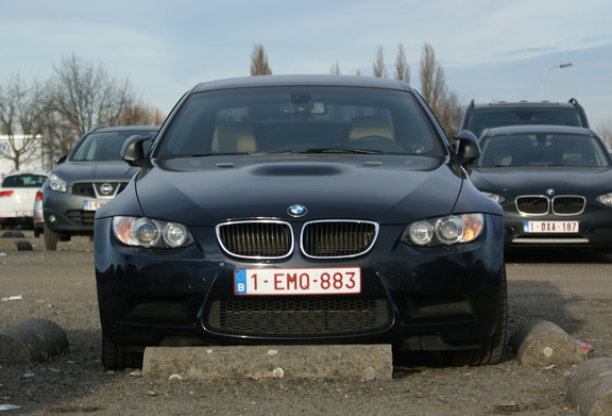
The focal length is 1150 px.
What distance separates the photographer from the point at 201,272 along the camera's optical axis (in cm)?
509

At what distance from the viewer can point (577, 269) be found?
12553mm

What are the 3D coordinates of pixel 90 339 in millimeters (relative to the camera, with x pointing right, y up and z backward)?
(-1285, -787, -6853)

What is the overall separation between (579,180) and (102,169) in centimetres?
647

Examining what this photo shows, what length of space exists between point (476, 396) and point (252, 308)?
107 cm

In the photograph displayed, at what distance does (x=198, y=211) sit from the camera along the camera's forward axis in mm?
5234

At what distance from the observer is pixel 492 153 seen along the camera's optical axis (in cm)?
1449

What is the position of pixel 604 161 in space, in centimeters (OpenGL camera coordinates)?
(362, 57, -1399)

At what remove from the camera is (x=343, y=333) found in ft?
17.0

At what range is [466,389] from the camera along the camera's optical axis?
4963mm

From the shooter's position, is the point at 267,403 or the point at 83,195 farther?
the point at 83,195

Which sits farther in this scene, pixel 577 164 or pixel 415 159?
pixel 577 164

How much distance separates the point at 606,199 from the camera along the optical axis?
12847 millimetres

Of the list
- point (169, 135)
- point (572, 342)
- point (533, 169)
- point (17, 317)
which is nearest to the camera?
point (572, 342)

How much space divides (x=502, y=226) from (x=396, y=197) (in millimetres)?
586

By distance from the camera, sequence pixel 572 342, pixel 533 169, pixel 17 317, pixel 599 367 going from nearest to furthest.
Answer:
1. pixel 599 367
2. pixel 572 342
3. pixel 17 317
4. pixel 533 169

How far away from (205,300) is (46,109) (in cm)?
6151

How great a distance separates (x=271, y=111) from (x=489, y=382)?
7.60 ft

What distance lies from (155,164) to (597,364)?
2.72 meters

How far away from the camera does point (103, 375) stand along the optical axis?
18.1 feet

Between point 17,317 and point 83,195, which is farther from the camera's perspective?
point 83,195

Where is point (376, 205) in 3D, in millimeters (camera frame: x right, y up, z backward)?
(320, 10, -5218)

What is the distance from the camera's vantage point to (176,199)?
17.7 ft
